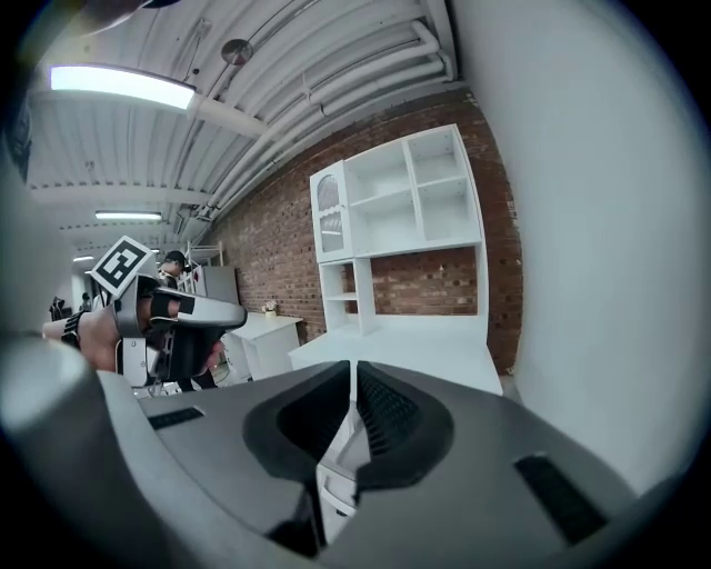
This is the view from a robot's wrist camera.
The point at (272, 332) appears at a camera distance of 1.39 meters.
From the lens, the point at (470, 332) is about 0.80 meters away.
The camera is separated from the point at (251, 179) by 1.74 meters.
